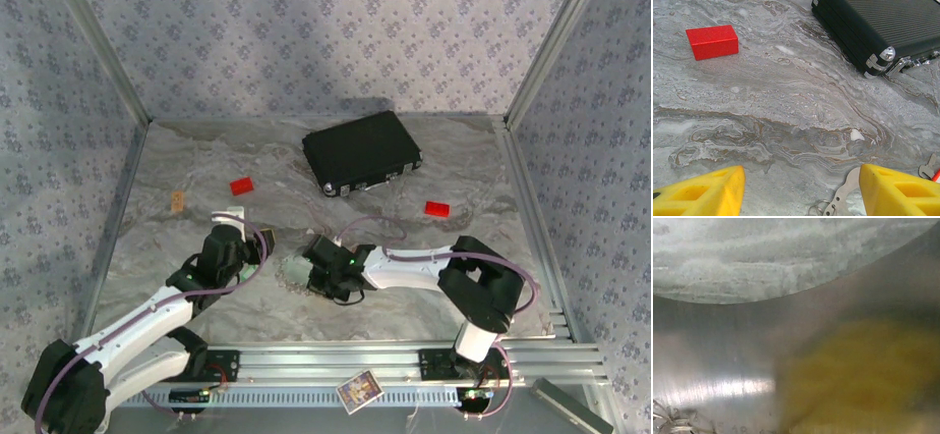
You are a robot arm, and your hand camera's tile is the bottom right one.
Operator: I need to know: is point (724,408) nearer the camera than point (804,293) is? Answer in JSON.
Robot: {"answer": false}
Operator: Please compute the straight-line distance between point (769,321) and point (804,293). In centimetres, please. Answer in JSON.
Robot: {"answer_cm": 1.3}
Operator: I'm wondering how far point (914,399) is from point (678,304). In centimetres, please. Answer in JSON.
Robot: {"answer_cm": 7.1}
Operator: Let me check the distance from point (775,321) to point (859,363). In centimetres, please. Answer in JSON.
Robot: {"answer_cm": 2.4}
